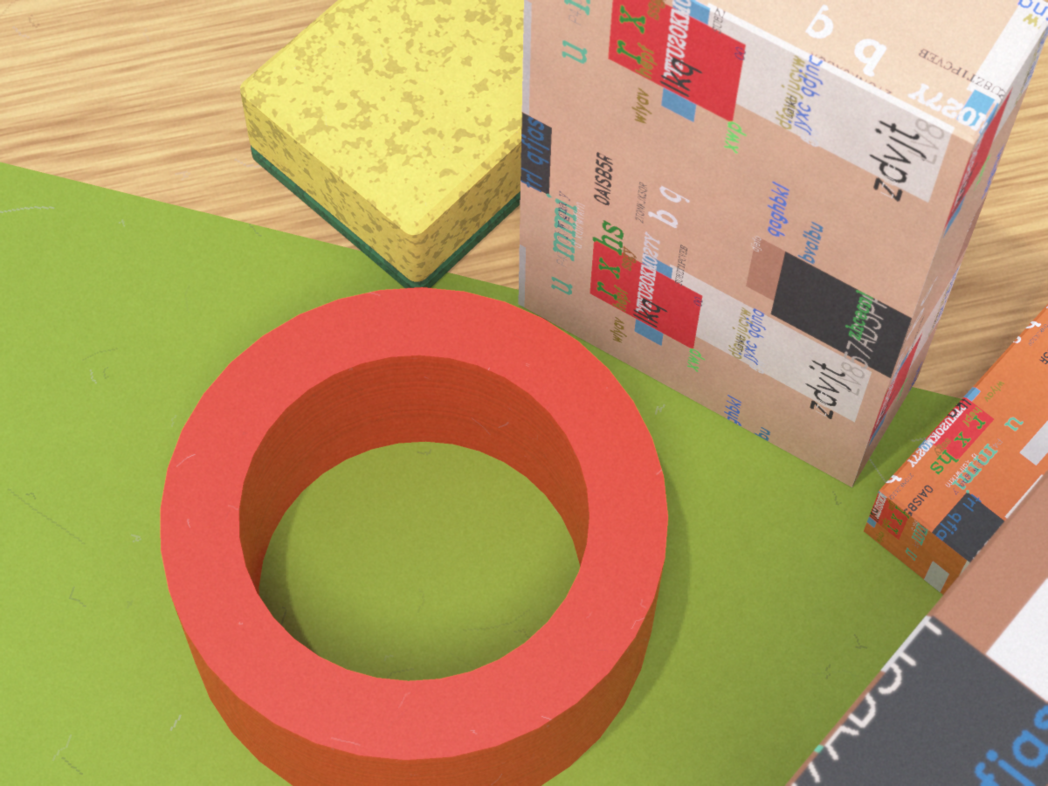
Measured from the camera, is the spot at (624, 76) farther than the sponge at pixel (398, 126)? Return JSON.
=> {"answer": false}
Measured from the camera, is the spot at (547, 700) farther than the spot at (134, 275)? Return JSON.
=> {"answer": false}
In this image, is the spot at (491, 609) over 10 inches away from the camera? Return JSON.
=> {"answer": true}
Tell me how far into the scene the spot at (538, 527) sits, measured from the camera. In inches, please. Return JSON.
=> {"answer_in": 22.1}
